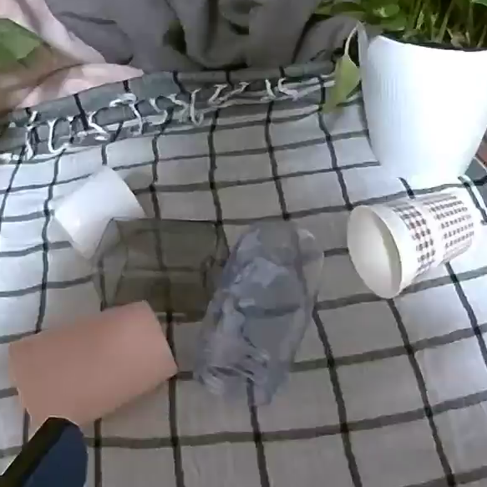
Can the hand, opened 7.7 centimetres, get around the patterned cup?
Yes.

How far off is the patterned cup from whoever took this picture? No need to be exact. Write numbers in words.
Thirty-seven centimetres.

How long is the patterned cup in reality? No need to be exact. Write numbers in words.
Eleven centimetres.

